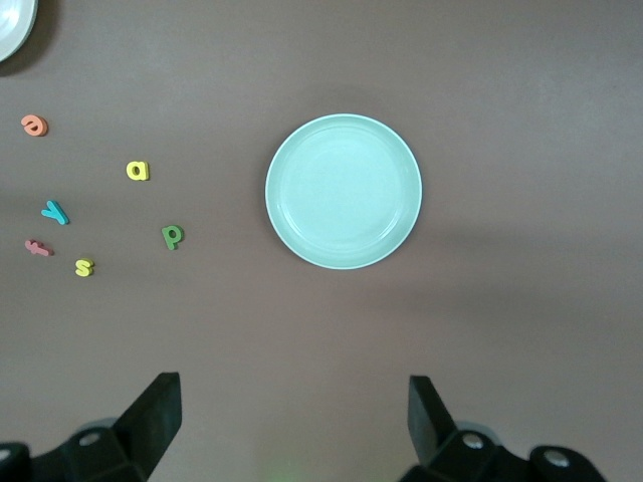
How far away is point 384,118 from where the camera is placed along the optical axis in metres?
0.49

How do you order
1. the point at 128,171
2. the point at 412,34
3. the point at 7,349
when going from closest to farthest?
the point at 412,34 → the point at 128,171 → the point at 7,349

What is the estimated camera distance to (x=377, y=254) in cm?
52.4

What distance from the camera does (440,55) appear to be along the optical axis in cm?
47.5

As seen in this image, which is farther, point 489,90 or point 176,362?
point 176,362

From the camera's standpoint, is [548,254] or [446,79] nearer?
[446,79]

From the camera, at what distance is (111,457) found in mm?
99

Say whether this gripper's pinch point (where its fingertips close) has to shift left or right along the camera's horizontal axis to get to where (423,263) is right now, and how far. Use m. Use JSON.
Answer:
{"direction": "right", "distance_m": 0.150}

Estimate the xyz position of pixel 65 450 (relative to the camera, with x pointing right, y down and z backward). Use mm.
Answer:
(-69, 55, -103)

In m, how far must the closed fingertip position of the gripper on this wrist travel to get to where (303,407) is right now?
0.49

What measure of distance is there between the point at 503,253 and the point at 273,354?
36.4cm

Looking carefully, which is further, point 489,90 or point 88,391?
point 88,391

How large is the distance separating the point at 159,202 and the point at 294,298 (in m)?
0.23

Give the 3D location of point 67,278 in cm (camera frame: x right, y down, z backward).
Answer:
(-37.0, 5.2, -55.6)

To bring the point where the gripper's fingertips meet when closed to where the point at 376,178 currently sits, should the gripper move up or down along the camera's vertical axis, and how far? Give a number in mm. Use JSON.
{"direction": "up", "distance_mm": 144}

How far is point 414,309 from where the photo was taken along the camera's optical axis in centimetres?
56.3

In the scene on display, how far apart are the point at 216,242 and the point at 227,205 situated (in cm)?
5.5

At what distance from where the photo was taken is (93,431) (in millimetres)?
110

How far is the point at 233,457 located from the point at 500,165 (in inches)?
23.97

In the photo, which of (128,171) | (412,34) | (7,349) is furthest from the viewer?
(7,349)

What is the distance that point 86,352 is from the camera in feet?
1.93

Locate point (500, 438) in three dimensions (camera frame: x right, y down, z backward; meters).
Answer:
(0.284, 0.315, -0.620)

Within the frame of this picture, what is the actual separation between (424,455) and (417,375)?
19.48 inches

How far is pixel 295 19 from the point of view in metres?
0.47

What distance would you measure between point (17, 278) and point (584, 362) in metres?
0.85

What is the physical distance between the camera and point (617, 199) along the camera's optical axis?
1.703ft

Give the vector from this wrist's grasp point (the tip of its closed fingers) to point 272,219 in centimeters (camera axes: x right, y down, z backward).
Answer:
(-5.6, -9.0, -34.2)
